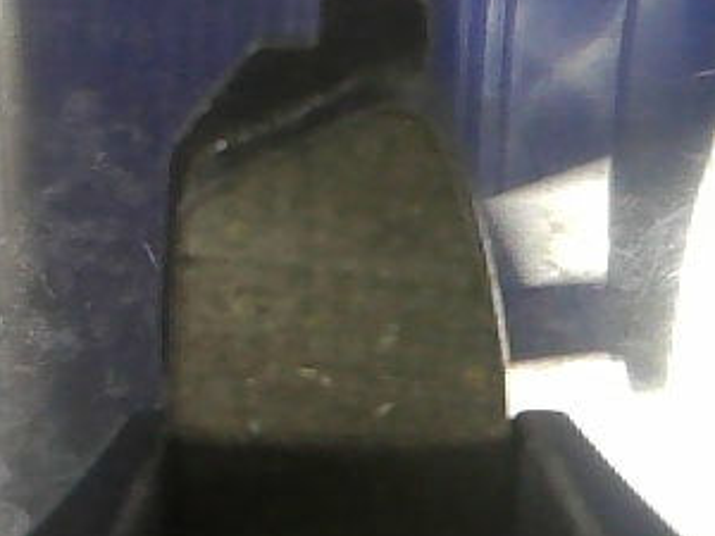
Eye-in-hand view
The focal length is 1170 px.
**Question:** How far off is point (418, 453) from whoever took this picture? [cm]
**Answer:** The camera is 10.8 centimetres from point (418, 453).

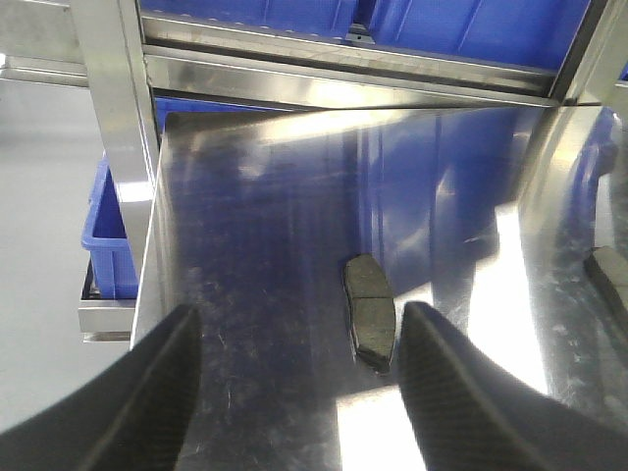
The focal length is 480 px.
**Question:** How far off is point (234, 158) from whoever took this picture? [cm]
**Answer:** The camera is 53.9 centimetres from point (234, 158).

